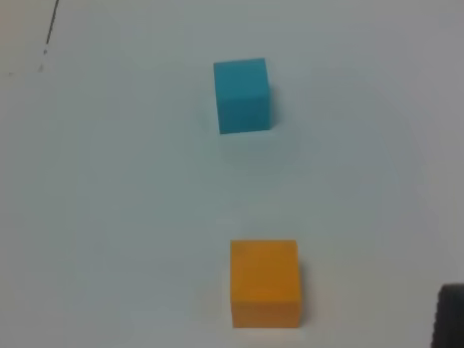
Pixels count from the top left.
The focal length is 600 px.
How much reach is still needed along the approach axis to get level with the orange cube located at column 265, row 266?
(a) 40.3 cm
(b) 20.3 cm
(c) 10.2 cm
(b) 20.3 cm
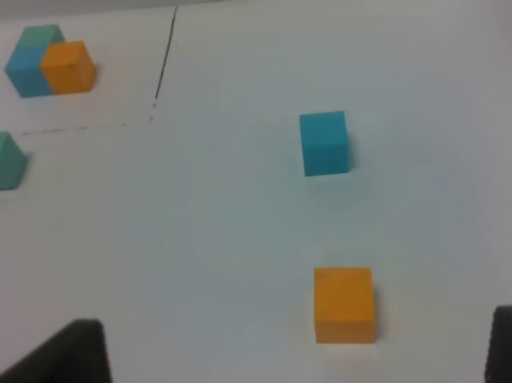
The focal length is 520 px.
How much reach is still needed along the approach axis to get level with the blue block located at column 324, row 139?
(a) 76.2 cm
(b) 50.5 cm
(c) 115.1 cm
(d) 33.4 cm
(d) 33.4 cm
